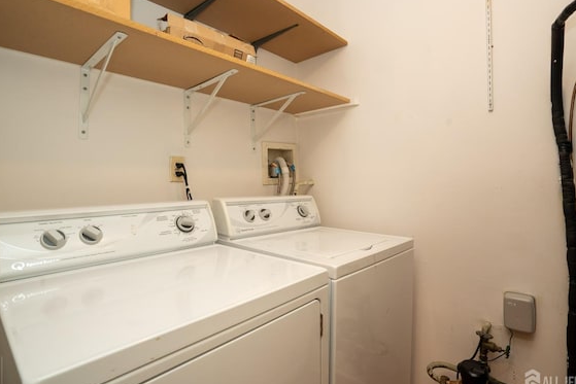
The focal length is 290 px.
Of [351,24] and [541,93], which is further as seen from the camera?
[351,24]

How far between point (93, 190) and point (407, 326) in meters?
1.44

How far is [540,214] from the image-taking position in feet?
3.61

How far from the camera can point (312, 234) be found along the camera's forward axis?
1484 mm

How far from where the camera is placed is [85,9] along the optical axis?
765 millimetres

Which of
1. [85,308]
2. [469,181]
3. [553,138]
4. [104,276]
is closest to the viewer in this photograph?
[85,308]

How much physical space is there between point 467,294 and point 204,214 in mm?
1216

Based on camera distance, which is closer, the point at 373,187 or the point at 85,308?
the point at 85,308

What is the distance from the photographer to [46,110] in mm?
1072

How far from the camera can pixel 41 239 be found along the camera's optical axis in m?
0.88

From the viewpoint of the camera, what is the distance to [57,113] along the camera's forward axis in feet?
3.58

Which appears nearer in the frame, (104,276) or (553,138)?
(104,276)

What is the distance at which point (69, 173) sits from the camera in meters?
1.12

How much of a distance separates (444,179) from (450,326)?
2.26ft

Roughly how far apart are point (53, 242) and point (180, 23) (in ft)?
2.76

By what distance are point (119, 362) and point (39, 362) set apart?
101 millimetres

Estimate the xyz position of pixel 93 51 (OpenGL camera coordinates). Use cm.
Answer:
(-66, 48, -102)

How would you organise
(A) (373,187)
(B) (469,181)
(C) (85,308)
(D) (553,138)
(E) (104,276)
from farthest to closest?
(A) (373,187) > (B) (469,181) > (D) (553,138) > (E) (104,276) > (C) (85,308)

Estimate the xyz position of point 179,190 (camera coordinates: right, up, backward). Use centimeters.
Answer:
(-51, 1, -142)

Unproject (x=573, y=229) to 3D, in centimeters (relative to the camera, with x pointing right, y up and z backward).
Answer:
(103, -13, -100)

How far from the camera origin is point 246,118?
171 cm

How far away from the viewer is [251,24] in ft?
5.03

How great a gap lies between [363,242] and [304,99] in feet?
2.77
